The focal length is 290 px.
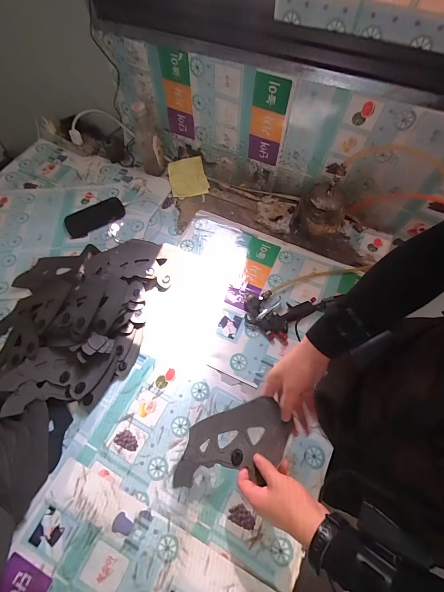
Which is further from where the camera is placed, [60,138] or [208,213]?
[60,138]

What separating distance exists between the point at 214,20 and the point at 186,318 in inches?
25.52

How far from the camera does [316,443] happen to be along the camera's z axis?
1.879 feet

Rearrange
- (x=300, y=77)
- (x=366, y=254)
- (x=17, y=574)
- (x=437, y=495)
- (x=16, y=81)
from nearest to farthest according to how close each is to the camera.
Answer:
(x=437, y=495) < (x=17, y=574) < (x=300, y=77) < (x=366, y=254) < (x=16, y=81)

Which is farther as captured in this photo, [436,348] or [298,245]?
[298,245]

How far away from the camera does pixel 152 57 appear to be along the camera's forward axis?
2.409 feet

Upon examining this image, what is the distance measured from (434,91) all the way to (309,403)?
63.7 cm

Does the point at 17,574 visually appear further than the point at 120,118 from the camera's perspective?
No

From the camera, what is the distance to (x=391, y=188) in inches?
28.52

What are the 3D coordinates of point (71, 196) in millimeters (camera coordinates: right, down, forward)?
(-472, -311, 895)

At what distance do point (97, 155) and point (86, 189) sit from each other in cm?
16.6

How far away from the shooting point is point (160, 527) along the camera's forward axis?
51.8 cm

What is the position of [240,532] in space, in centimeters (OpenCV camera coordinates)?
(3.3, 42.7, 51.6)

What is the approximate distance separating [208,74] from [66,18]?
458 mm

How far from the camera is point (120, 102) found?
89.6 cm

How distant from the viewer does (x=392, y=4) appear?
494 mm

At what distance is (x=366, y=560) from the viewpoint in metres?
0.31

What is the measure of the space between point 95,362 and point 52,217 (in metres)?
0.51

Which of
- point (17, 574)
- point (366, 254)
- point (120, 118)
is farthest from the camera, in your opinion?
point (120, 118)

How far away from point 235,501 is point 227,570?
98 millimetres

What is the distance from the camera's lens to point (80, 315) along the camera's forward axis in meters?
0.64

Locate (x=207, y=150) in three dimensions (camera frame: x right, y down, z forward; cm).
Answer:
(-4.6, -45.4, 89.0)

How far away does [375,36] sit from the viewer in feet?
1.74
